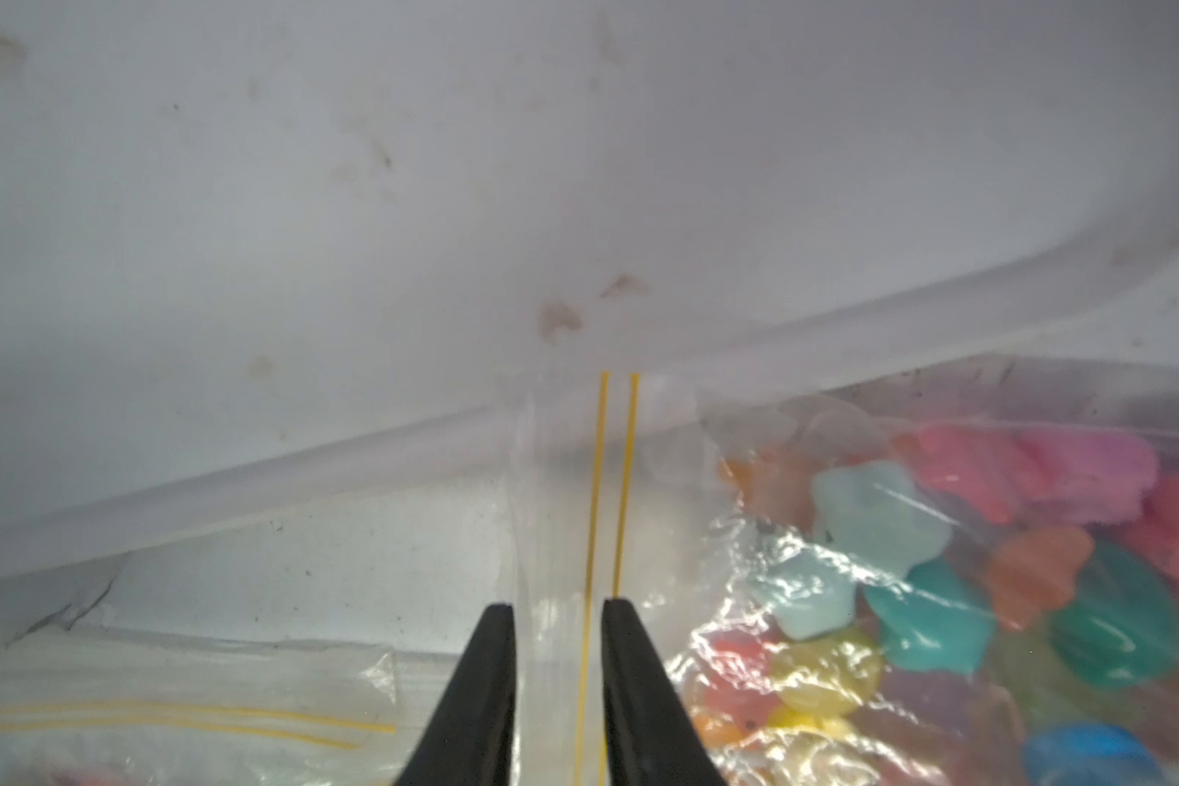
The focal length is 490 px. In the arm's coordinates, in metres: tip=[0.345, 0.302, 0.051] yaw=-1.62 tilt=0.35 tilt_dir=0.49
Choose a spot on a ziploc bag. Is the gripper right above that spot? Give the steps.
Ziploc bag: pixel (893, 570)
Spot straight below the gripper: (580, 536)
Gap right in the picture: about 0.070 m
Gap up in the picture: about 0.004 m
Picture right, in the arm's axes = (cos(yaw), sin(yaw)) = (cos(-1.62), sin(-1.62)) = (-0.049, -0.999)
Picture up, in the arm's axes = (-sin(yaw), cos(yaw)) = (0.999, -0.049)
Move = gap right * picture right + gap up * picture up = 0.070 * (-0.049, -0.999) + 0.004 * (0.999, -0.049) = (0.001, -0.070) m
Goal = tip + move = (0.345, 0.302) + (0.001, -0.070) = (0.346, 0.232) m
Length of the move = sqrt(0.001^2 + (-0.070)^2) = 0.070 m
Lined up (within 0.02 m)? 0.070 >= 0.02, so no
